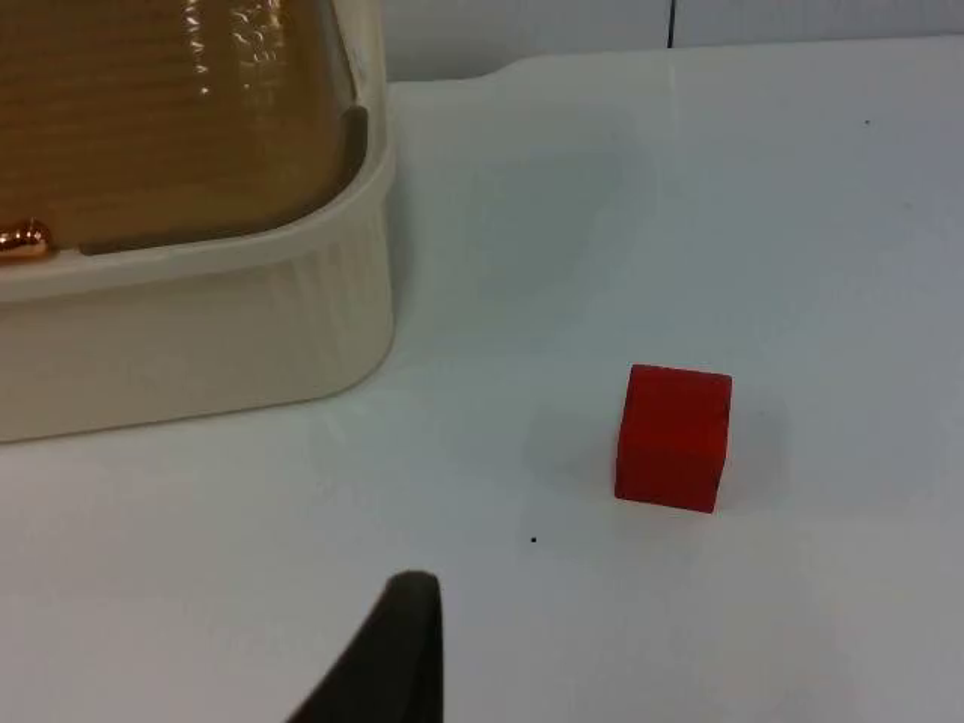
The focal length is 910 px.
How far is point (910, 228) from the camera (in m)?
0.568
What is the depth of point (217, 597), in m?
0.437
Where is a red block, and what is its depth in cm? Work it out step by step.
Location: (674, 436)
Opposite edges: (664, 505), (683, 369)
Size in the image = √((683 - 664)² + (505 - 369)²) = 137 px
True size ≈ 6.7 cm
Distance from the camera = focal length × true size / size in the image = 910 × 6.7 / 137 = 44.5 cm
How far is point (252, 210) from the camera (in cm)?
41.6
